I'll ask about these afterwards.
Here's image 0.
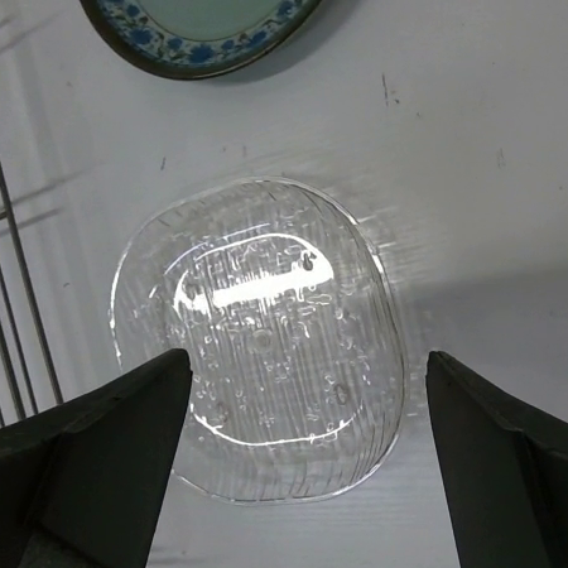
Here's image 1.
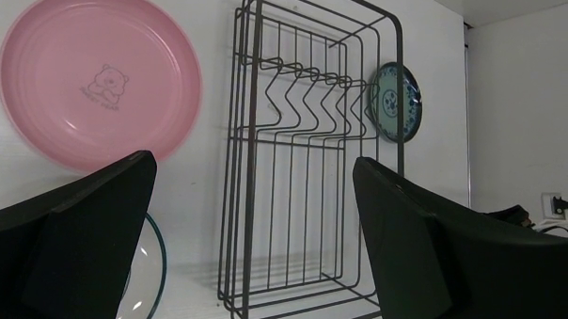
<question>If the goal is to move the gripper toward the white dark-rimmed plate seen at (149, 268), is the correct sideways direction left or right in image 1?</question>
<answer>left</answer>
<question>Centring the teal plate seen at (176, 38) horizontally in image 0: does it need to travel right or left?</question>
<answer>right</answer>
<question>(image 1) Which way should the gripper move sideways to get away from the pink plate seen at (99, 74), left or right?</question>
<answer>right</answer>
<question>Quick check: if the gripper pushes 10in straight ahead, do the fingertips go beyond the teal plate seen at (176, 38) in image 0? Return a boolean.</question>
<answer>true</answer>
